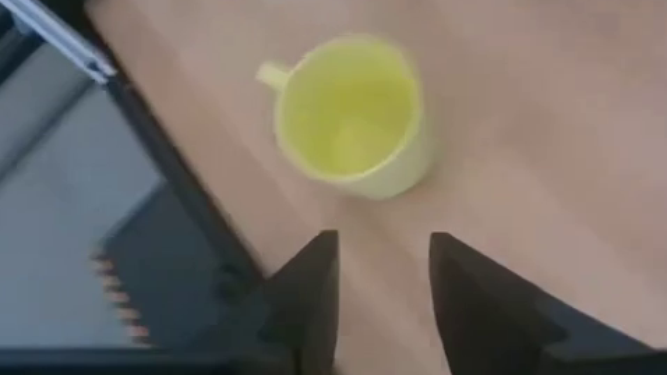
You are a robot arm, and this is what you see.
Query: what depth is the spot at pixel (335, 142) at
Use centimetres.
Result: 34.2 cm
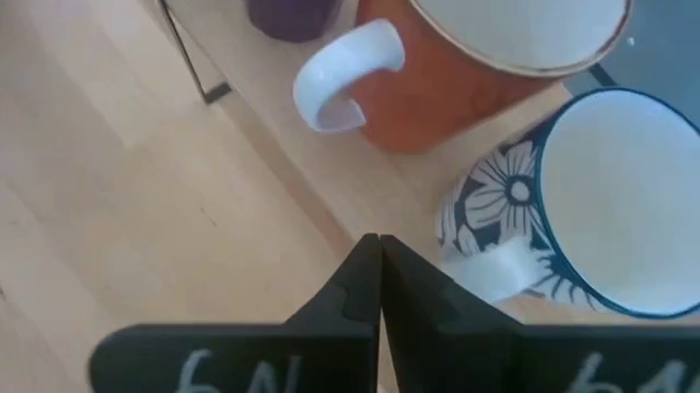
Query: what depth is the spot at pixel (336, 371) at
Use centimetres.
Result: 3.5 cm
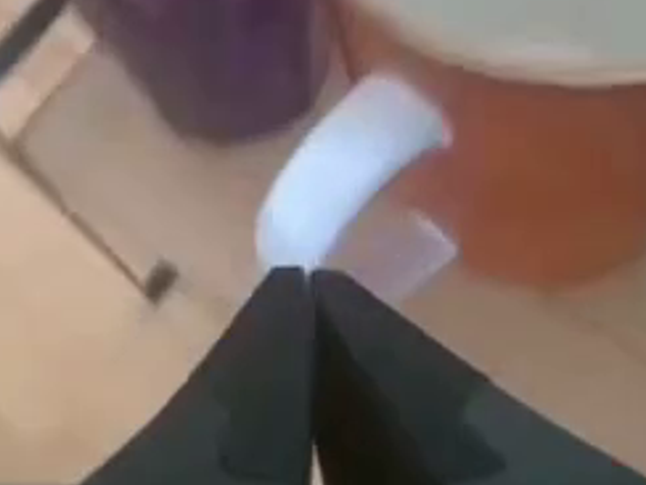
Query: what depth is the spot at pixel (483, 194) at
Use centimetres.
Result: 17.3 cm
